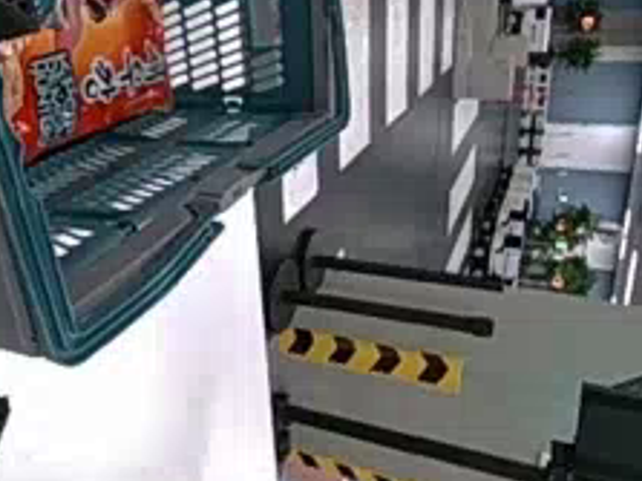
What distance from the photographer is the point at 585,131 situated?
395.46 inches

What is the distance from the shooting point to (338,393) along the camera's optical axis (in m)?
2.83

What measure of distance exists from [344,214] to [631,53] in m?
8.18

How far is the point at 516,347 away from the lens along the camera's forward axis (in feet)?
8.82

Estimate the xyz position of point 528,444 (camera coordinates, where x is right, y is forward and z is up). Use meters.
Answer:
(0.785, 2.556, -0.786)

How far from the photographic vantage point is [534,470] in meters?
1.70

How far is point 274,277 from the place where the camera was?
8.371 ft

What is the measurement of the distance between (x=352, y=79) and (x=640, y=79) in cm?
810.1

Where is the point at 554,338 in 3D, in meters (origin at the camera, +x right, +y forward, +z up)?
(0.952, 2.742, -0.402)

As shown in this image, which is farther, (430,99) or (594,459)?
(430,99)

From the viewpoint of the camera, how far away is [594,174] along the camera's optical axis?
10122 millimetres

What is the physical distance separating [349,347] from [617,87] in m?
8.68

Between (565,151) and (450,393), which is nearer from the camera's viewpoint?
(450,393)

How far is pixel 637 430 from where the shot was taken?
1.67 m

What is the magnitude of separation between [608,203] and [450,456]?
930.2cm

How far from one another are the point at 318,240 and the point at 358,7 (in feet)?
3.75

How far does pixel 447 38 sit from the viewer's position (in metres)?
4.92

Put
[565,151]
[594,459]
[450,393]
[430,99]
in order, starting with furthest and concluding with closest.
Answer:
[565,151], [430,99], [450,393], [594,459]

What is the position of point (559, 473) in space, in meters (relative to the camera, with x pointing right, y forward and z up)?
(0.588, 1.668, -0.582)

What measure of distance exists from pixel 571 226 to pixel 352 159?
7.49 metres

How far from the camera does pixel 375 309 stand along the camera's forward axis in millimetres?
2566

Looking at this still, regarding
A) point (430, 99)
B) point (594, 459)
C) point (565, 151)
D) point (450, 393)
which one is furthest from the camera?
point (565, 151)
